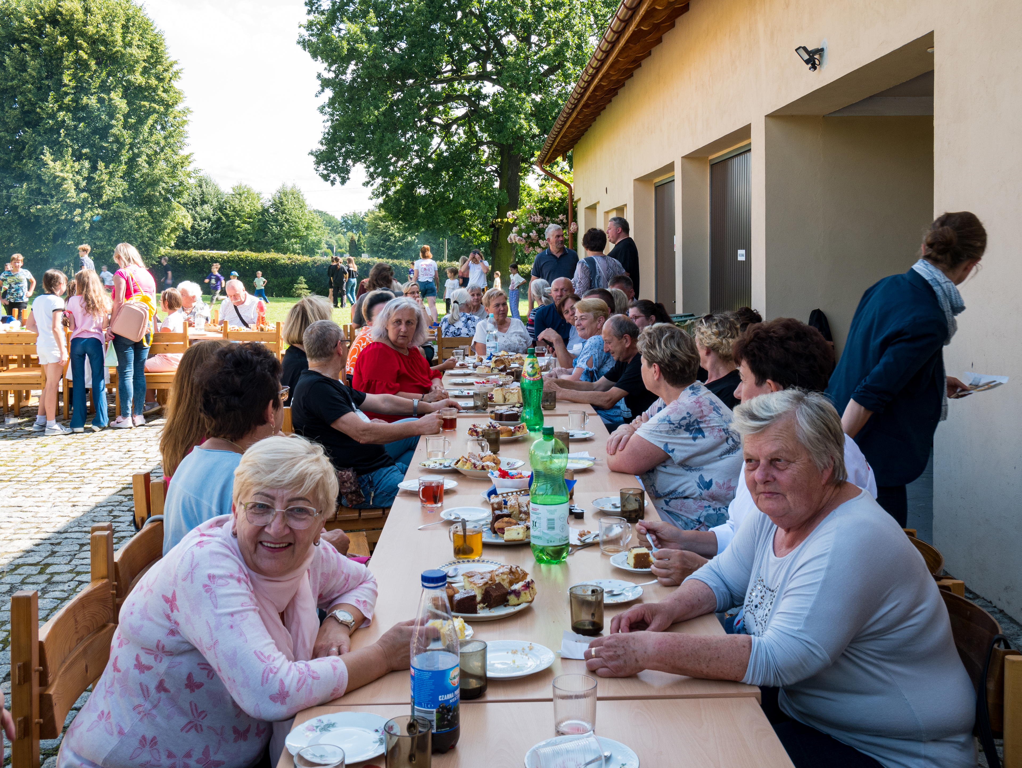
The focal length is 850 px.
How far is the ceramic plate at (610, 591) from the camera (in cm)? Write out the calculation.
Edge pixels: (576, 584), (640, 586)
Actual span ~ 17.2 cm
Span in pixels = sqrt((640 - 576)**2 + (586 - 584)**2) = 64 px
Depth = focal length * actual span / span in pixels = 850 * 17.2 / 64 = 228.4 cm
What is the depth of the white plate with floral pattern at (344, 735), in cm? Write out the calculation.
Edge pixels: (284, 739), (384, 744)
Actual span ~ 19.2 cm
Span in pixels = sqrt((384 - 284)**2 + (744 - 739)**2) = 100 px
Depth = focal length * actual span / span in pixels = 850 * 19.2 / 100 = 163.2 cm
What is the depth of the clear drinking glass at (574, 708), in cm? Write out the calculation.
Edge pixels: (574, 674), (574, 734)
Actual span ~ 11.0 cm
Span in pixels = 734 - 674 = 60 px
Depth = focal length * actual span / span in pixels = 850 * 11.0 / 60 = 155.8 cm
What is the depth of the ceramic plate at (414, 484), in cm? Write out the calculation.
Edge pixels: (398, 485), (458, 484)
Actual span ~ 24.1 cm
Span in pixels = sqrt((458 - 398)**2 + (485 - 484)**2) = 60 px
Depth = focal length * actual span / span in pixels = 850 * 24.1 / 60 = 341.4 cm
